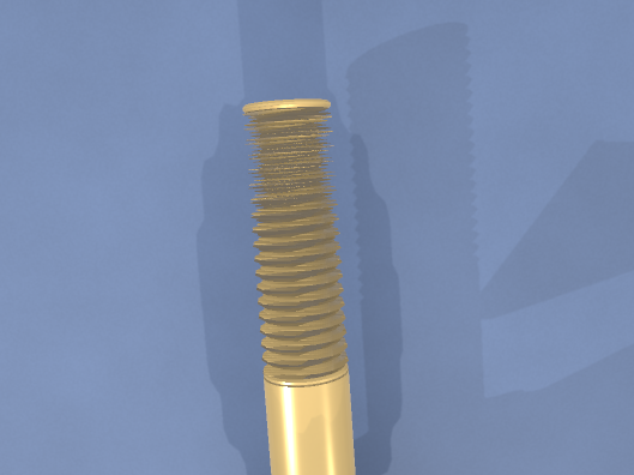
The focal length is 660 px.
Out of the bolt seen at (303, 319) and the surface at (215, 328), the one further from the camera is the surface at (215, 328).
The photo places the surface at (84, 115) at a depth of 16.8 cm.
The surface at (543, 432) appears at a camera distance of 17.5 cm.
